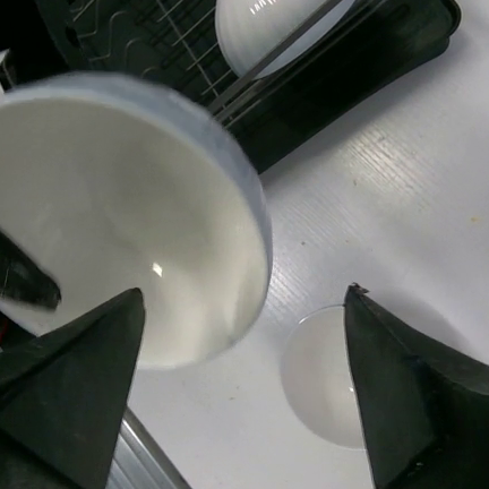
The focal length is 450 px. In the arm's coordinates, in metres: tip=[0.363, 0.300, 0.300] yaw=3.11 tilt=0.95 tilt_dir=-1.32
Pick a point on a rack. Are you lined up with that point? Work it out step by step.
Rack: at (148, 22)
Spot straight below the gripper: (258, 296)
Offset right in the picture ≈ -0.203 m
Offset up in the picture ≈ 0.246 m
Picture right, in the arm's axes = (cos(yaw), sin(yaw)) = (cos(3.11), sin(3.11)) = (-1.000, 0.032)
Picture up, in the arm's axes = (-sin(yaw), cos(yaw)) = (-0.032, -1.000)
Move = offset right × picture right + offset up × picture up = -0.203 × (-1.000, 0.032) + 0.246 × (-0.032, -1.000) = (0.195, -0.252) m
Target = tip + move = (0.363, 0.300) + (0.195, -0.252) = (0.558, 0.048) m
Distance to move = √(0.195² + (-0.252)²) = 0.319 m
Lined up (within 0.02 m)? 0.319 ≥ 0.02, so no
